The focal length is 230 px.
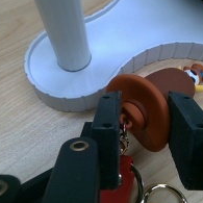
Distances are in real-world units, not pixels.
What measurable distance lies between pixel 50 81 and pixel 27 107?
23mm

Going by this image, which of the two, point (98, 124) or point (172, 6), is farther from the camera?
point (172, 6)

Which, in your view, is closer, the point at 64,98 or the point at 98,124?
the point at 98,124

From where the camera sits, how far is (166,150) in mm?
124

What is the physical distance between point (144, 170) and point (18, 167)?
67 mm

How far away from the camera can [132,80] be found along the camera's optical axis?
88 millimetres

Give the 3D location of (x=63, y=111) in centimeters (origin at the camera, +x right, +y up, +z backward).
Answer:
(-2.2, -0.6, -13.8)

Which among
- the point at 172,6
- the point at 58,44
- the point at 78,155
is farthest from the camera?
the point at 172,6

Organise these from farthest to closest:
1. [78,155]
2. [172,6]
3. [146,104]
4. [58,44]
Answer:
[172,6] → [58,44] → [146,104] → [78,155]

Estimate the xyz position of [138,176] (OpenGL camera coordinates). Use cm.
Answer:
(1.8, -3.6, -10.9)

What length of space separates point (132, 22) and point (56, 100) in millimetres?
74

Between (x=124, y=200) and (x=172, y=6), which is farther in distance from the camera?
(x=172, y=6)

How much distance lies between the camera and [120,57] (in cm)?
13.8

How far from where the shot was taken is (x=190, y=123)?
2.76 inches

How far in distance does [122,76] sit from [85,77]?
0.146ft

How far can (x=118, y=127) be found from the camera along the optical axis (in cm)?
7.5

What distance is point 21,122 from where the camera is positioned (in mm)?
137

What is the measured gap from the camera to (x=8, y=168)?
12.5cm

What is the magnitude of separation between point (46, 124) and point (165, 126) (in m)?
0.075

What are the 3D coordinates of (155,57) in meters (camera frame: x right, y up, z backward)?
(0.036, 0.029, -0.146)

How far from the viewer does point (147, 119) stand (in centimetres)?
9.0

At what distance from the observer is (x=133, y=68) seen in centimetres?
14.2

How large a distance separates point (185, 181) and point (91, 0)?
154 millimetres
